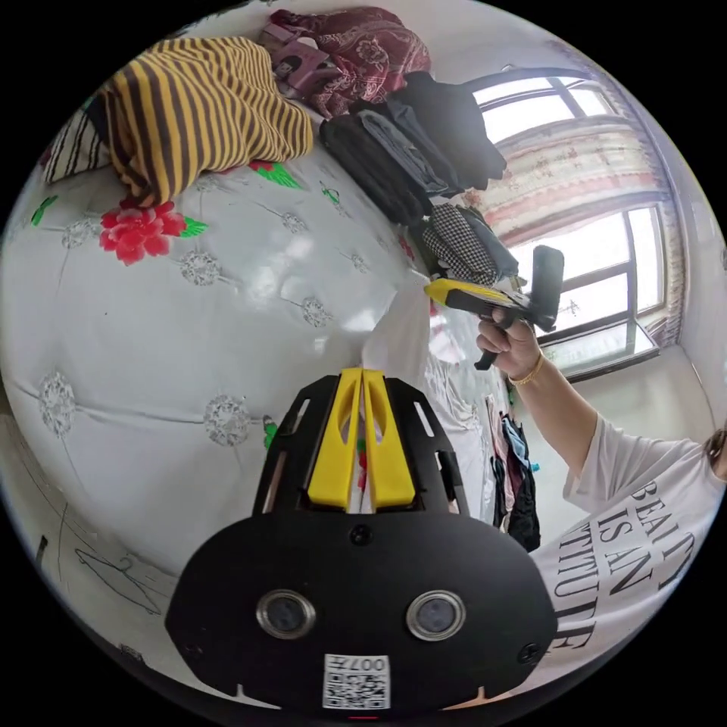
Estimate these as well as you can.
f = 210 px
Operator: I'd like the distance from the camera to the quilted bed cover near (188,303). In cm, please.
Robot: 11
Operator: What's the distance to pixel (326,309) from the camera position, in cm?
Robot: 22
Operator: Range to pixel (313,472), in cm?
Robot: 7
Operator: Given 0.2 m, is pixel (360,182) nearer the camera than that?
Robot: no
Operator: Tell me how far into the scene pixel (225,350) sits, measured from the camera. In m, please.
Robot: 0.13
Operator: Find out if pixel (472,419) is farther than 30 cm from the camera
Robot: yes
